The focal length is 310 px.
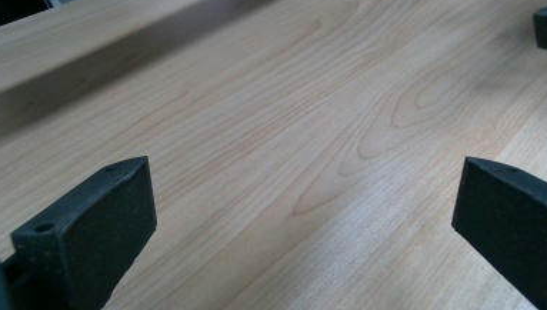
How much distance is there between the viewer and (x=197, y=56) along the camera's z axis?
31.1 centimetres

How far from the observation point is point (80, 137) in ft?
0.788

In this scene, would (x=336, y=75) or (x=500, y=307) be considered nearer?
(x=500, y=307)

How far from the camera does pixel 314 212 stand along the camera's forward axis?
16.9 cm

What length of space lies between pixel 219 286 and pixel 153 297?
0.106ft

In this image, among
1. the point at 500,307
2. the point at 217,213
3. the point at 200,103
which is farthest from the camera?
the point at 200,103

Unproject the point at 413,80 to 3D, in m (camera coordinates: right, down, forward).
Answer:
(0.108, -0.057, 0.238)

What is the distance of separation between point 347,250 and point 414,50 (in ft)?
0.654

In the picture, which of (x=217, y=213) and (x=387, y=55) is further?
(x=387, y=55)

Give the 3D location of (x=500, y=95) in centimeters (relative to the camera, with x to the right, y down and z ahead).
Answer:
(15.7, -4.2, 21.3)

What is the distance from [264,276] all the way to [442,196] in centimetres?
10.1

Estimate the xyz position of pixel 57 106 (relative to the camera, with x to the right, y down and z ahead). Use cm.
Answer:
(-19.5, -4.4, 27.6)

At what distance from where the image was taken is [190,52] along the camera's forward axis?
1.046ft

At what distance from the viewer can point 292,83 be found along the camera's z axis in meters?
0.258

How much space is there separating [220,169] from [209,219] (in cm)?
3.7

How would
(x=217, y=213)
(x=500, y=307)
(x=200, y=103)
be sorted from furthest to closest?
(x=200, y=103) > (x=217, y=213) > (x=500, y=307)

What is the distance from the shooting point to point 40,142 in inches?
9.56

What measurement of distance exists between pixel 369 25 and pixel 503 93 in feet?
0.485

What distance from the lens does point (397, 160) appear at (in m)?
0.185

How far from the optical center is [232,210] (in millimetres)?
177

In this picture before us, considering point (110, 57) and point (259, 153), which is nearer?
point (259, 153)

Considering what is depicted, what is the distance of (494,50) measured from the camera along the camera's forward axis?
9.87 inches

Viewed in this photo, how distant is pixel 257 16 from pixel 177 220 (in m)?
0.273
